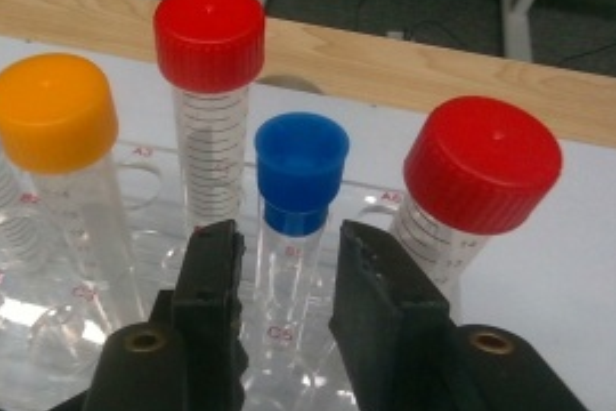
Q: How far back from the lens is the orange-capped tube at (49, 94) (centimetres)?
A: 8.3 centimetres
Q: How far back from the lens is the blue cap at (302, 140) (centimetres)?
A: 7.3 centimetres
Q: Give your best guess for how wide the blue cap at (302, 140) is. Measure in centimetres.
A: 1.2 centimetres
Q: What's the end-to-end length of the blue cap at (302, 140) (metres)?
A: 0.020 metres
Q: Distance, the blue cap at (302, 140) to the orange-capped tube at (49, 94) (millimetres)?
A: 44 millimetres
